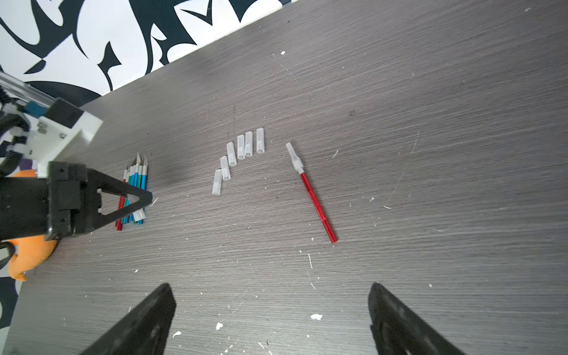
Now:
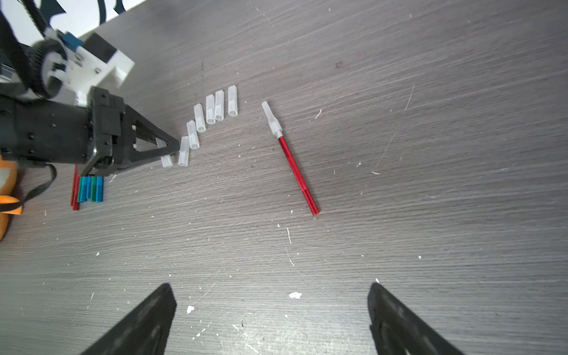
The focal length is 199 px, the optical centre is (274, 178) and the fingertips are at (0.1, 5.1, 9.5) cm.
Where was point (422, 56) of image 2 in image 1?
[424, 108]
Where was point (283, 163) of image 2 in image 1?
[304, 196]
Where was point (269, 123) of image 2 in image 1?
[292, 161]
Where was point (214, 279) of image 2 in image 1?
[241, 299]
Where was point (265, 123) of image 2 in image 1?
[289, 160]
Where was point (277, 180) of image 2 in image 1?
[299, 210]
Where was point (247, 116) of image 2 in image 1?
[272, 153]
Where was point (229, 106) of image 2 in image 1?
[257, 145]
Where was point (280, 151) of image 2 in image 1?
[302, 184]
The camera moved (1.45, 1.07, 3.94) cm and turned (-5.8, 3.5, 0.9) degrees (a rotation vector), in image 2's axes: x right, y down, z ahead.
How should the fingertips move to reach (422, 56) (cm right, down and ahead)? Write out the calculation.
Match in image 1: (424, 108)
Lens distortion: small, but non-square pixels can throw off triangulation
Depth ~ 21.3 cm
Right of the camera ~ 15.9 cm
Down from the camera ~ -12.3 cm
Offset = (right, down, depth) - fingertips = (15.9, -12.3, 21.3) - (0.1, 5.1, 9.5) = (15.8, -17.4, 11.8) cm
Would the fingertips close on that exact spot? no
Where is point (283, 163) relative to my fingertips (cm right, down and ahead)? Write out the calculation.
Match in image 1: (304, 196)
Lens distortion: small, but non-square pixels can throw off triangulation
Depth ~ 24.2 cm
Right of the camera = (x - centre x) * depth / focal length = (283 - 274) * 24.2 / 199 = 1.1 cm
Down from the camera = (y - centre y) * depth / focal length = (163 - 178) * 24.2 / 199 = -1.8 cm
Offset = (right, down, depth) - fingertips = (1.1, -1.8, 24.2) - (0.1, 5.1, 9.5) = (1.0, -6.9, 14.7) cm
Would the fingertips close on that exact spot? no
